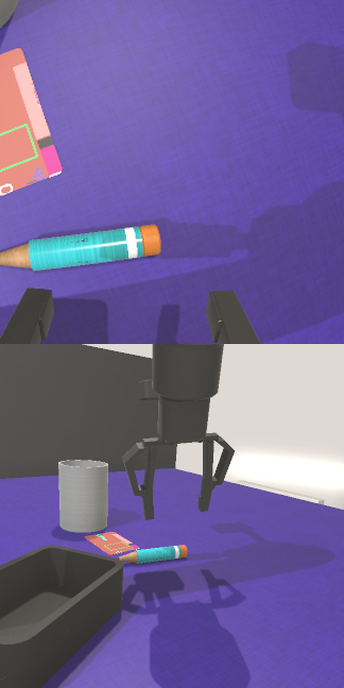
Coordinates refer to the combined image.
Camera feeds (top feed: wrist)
(1) Range to point x=284, y=125? Roughly is fine.
Solution: 24 cm
(2) Estimate how far from the lens the marker at x=81, y=249 is. Roughly is fine.
Solution: 19 cm
(3) What's the distance between the card at x=3, y=125 and the marker at x=81, y=249? Roughly is fine.
Solution: 9 cm
(4) Depth reading at point x=16, y=226? Roughly is fine.
Solution: 20 cm
(5) Find the real distance, not the image one, between point x=12, y=50 and point x=284, y=125. Roughly is fine.
Solution: 19 cm
